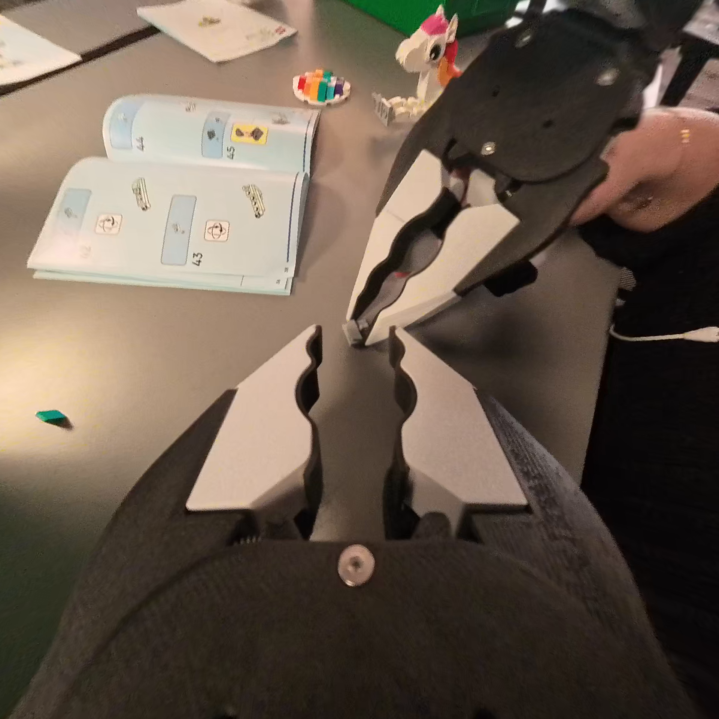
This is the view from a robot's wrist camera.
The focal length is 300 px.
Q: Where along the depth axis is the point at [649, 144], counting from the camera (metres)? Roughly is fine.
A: 0.14 m
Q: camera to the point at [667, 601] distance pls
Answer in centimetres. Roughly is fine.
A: 11 cm
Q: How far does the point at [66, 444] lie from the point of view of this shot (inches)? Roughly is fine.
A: 6 in
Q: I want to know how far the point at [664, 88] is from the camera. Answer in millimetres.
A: 752 mm
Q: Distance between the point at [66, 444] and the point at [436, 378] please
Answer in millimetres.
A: 192 mm
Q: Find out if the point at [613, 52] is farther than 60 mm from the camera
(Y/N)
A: Y
